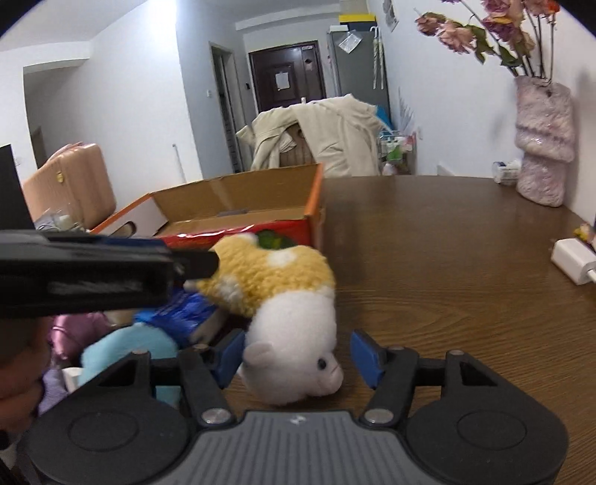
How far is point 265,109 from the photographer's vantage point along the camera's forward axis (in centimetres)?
416.3

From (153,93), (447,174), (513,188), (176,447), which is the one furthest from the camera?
(153,93)

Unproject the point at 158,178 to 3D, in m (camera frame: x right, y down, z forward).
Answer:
(-1.623, -1.033, 2.736)

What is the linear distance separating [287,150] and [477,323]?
40.02 inches

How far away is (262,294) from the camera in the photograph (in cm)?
17.9

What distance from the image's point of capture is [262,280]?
0.18 m

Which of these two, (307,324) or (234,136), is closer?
(307,324)

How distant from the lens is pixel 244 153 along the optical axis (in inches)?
153.61

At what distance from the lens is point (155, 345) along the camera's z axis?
167mm

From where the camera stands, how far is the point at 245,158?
3931 mm

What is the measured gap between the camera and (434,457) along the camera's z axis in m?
0.04

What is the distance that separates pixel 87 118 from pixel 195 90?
1.56 m

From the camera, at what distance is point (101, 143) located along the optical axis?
8.245 feet

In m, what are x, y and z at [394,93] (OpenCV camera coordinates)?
(0.862, -1.616, 2.069)

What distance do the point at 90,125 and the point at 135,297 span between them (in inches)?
153.92

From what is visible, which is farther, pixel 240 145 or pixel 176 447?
pixel 240 145

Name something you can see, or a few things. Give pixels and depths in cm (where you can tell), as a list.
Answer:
- open red cardboard box [238,216]: 44.7 cm
- light blue plush [126,351]
- blue packet [178,309]: 21.1 cm

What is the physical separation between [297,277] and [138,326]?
12.8 centimetres
